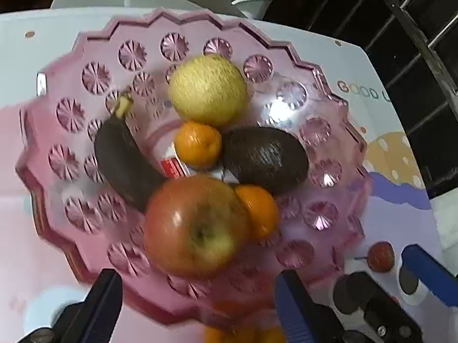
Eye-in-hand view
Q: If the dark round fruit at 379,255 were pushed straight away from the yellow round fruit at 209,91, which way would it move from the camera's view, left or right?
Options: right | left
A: right
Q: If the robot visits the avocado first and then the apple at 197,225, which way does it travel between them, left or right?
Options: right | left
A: left
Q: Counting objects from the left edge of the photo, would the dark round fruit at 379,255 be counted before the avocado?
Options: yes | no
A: no
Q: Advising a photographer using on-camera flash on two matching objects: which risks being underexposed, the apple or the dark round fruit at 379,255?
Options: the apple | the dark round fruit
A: the dark round fruit
